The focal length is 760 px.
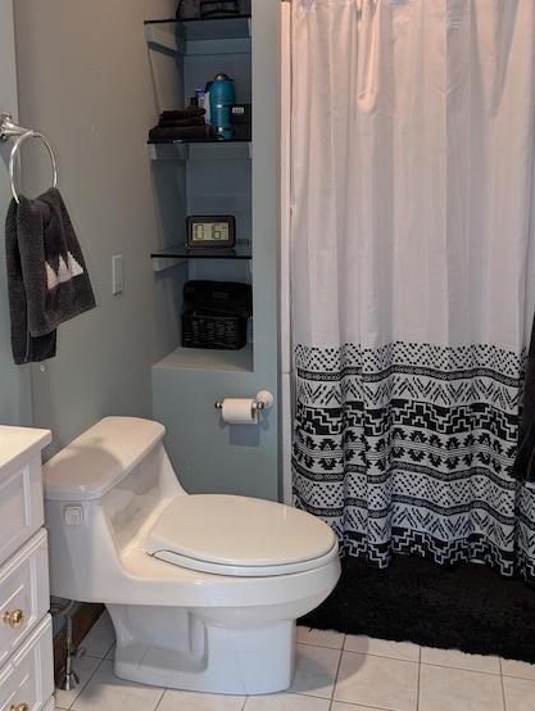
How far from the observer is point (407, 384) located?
2.57 m

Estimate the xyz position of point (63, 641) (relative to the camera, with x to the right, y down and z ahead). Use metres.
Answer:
(-0.57, 0.79, 2.17)

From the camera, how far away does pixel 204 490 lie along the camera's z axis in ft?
8.87

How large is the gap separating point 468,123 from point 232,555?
146 cm

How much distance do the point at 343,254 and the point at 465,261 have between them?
39cm

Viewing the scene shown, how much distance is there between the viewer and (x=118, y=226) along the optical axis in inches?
90.8

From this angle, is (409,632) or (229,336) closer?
(409,632)

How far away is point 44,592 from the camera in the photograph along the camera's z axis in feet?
5.16

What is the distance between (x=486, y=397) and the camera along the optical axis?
2.53 metres

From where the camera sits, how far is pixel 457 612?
2.44m

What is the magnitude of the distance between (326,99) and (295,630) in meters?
1.61

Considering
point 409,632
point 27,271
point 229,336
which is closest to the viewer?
point 27,271

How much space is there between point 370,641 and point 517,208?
53.5 inches

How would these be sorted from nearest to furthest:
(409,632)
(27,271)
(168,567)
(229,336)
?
(27,271), (168,567), (409,632), (229,336)

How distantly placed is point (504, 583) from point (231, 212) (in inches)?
63.0

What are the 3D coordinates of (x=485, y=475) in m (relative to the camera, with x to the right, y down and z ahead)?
(0.72, 0.39, 2.61)

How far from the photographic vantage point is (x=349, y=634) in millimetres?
2342

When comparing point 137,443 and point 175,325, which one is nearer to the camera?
point 137,443

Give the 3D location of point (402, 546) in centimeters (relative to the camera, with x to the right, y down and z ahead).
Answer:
(47, 66, 276)

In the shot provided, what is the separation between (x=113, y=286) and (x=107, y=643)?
3.47 ft

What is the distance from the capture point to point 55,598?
84.5 inches

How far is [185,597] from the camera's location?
1.91 metres

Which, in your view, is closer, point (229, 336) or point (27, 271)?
point (27, 271)
